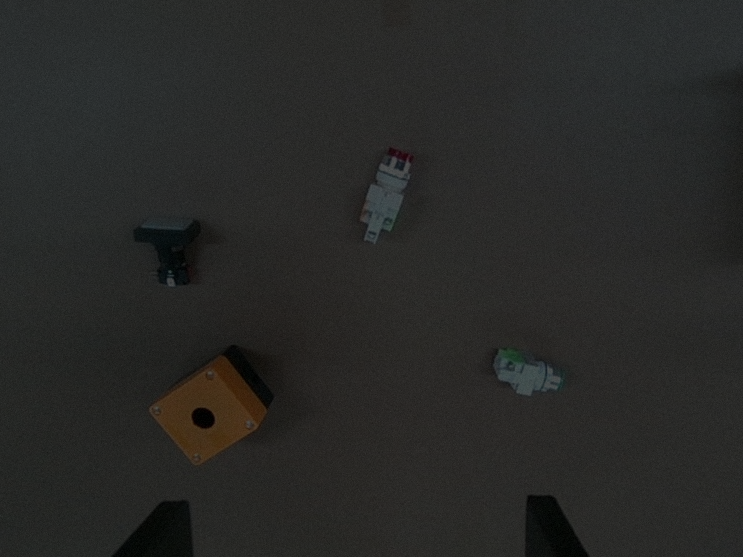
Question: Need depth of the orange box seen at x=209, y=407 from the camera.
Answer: 20.2 inches

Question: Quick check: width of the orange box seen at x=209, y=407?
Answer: 3.7 inches

